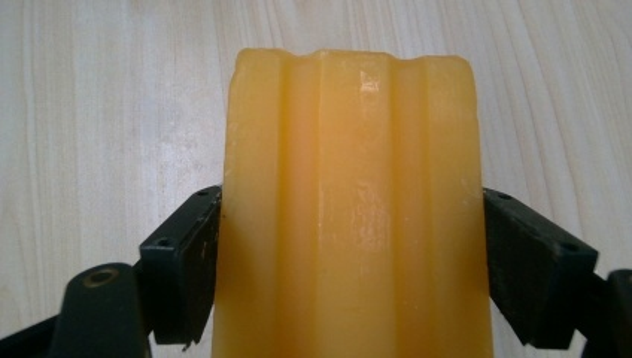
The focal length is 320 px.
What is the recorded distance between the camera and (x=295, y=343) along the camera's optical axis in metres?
0.08

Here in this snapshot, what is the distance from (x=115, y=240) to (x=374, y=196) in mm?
149

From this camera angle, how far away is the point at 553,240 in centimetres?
6.6

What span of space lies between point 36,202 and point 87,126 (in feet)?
0.15

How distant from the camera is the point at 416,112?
0.09m

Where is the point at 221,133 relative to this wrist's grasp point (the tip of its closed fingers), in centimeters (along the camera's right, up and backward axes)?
(-6.0, 3.3, -6.3)

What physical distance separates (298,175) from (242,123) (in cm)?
2.0

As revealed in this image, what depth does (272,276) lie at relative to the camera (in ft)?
0.26

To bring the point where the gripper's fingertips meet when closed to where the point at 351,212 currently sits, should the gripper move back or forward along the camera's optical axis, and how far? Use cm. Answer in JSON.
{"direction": "back", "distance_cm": 3.3}

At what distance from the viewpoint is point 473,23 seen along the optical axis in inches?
7.33

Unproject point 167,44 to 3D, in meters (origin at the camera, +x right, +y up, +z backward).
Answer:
(-0.084, 0.077, -0.183)

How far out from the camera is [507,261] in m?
0.08

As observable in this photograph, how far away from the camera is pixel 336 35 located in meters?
0.18

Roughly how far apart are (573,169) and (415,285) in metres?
0.15

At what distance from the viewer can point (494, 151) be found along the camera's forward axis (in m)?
0.18

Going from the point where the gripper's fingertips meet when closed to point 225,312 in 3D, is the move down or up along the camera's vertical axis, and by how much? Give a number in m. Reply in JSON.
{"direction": "down", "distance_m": 0.024}

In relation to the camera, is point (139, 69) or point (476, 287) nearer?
point (476, 287)

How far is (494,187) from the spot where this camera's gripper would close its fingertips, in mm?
106

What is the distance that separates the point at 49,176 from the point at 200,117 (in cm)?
8.5

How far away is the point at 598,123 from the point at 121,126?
264mm

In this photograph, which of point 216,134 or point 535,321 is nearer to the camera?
point 535,321

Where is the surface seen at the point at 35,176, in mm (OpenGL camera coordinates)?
(-149, 2, -171)

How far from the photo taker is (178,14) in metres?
0.18

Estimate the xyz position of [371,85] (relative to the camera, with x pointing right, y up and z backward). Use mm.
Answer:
(15, 25, -85)

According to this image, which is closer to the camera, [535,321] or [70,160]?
[535,321]
